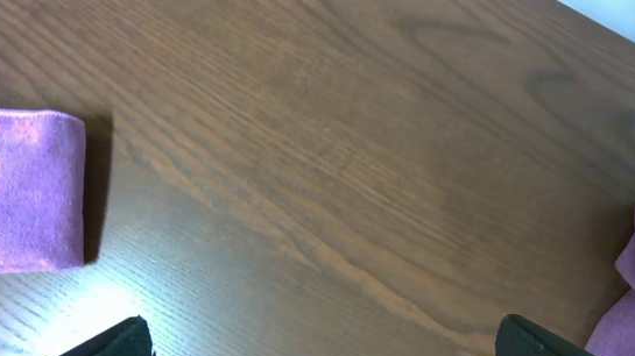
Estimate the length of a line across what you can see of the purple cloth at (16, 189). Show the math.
Real span ≈ 12.8 cm
Edge pixels: (16, 111), (16, 271)
Apparent span = 271 − 111 = 160 px
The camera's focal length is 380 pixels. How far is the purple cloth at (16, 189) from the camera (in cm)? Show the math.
Distance from the camera = focal length × real span ÷ apparent span = 380 × 12.8 ÷ 160 = 30.4 cm
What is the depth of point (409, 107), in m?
0.354
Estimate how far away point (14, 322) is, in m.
0.320
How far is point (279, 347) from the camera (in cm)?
32.4
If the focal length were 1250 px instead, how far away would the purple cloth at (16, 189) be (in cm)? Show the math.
Distance from the camera = focal length × real span ÷ apparent span = 1250 × 12.8 ÷ 160 = 100.0 cm
